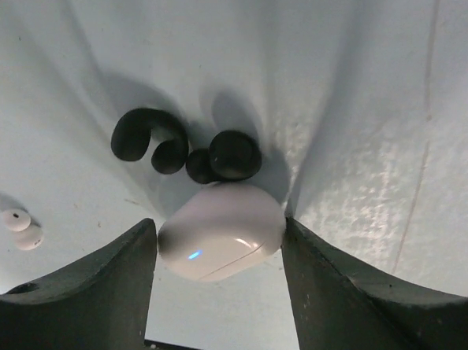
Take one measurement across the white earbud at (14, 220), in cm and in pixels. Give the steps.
Physical span ≈ 1.5 cm
Edges: (4, 222), (30, 218)
Apparent span = √((30 - 4)² + (222 - 218)²) = 26 px
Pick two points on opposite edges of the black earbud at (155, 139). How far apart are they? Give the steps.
Physical span ≈ 2.5 cm
Edges: (116, 126), (188, 151)
Apparent span = √((188 - 116)² + (151 - 126)²) = 76 px
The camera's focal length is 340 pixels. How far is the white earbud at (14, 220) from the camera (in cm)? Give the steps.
Distance from the camera = focal length × physical span / apparent span = 340 × 1.5 / 26 = 19.6 cm
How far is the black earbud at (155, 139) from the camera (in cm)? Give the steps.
Distance from the camera = focal length × physical span / apparent span = 340 × 2.5 / 76 = 11.2 cm
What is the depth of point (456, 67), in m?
0.084
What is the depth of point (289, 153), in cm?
11.8
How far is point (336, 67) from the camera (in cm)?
9.0
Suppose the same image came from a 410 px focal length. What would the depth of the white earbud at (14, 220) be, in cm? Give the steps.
Distance from the camera = focal length × physical span / apparent span = 410 × 1.5 / 26 = 23.7 cm
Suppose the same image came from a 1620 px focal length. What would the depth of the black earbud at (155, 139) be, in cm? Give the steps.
Distance from the camera = focal length × physical span / apparent span = 1620 × 2.5 / 76 = 53.3 cm
